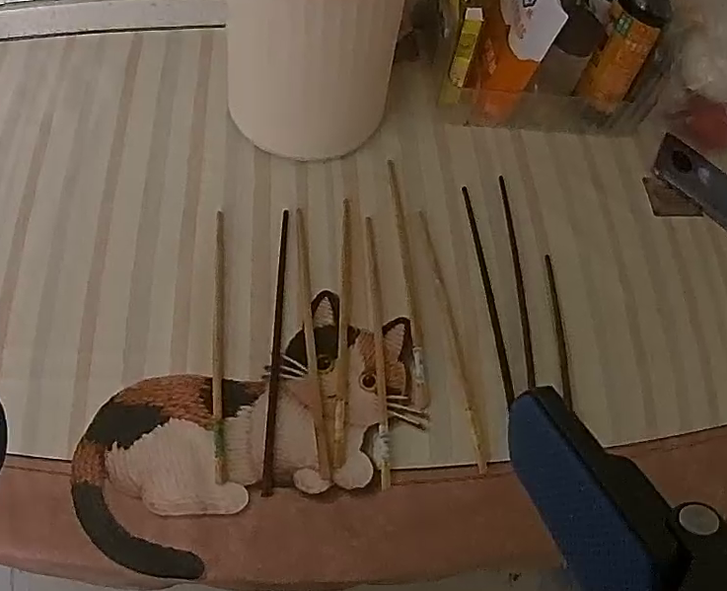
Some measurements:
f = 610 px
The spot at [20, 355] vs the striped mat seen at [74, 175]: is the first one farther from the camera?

No

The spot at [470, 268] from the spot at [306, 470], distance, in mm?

216mm

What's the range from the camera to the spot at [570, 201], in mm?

563mm

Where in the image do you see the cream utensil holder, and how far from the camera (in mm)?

[314, 36], 398mm

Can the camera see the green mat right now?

No

